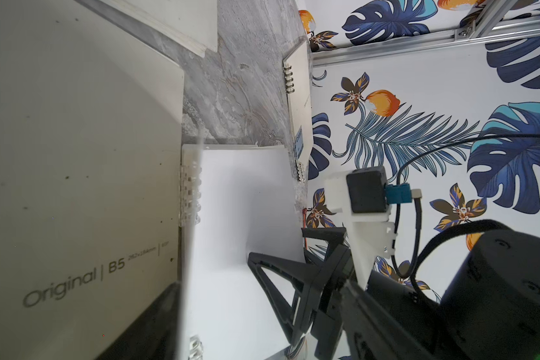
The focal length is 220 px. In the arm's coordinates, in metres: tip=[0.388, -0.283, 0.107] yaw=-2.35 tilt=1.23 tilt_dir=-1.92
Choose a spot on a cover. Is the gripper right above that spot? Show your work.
Cover: at (59, 156)
Going straight down, the gripper lands at: (121, 260)
Error right in the image ≈ -0.027 m
Error up in the image ≈ 0.057 m
Image right, in the arm's axes = (cos(yaw), sin(yaw)) = (cos(-2.35), sin(-2.35)) = (-0.703, -0.711)
Image up, in the arm's axes = (-sin(yaw), cos(yaw)) = (0.711, -0.703)
Move = error right * image right + error up * image up = -0.027 * (-0.703, -0.711) + 0.057 * (0.711, -0.703) = (0.060, -0.021) m
Target = tip + move = (0.388, -0.283) + (0.060, -0.021) = (0.448, -0.304) m
Distance to move = sqrt(0.060^2 + (-0.021)^2) = 0.064 m
Lined up (within 0.02 m)? 0.064 >= 0.02, so no
